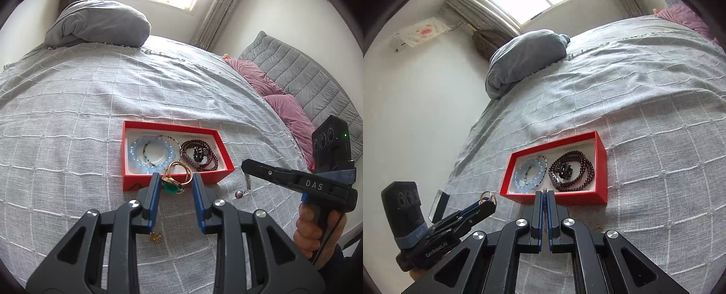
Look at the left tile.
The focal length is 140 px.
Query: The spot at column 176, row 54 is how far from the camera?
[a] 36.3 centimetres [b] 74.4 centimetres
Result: b
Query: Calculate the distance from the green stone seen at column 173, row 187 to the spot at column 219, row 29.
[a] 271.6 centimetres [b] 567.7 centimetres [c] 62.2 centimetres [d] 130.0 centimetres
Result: a
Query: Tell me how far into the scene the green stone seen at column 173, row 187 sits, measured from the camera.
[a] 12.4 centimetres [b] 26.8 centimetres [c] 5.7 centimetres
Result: a
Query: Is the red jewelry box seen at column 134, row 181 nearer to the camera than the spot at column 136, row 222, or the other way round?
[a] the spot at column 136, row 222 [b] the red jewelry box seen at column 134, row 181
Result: a
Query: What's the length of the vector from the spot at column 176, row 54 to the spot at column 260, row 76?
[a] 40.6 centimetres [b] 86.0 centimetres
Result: b
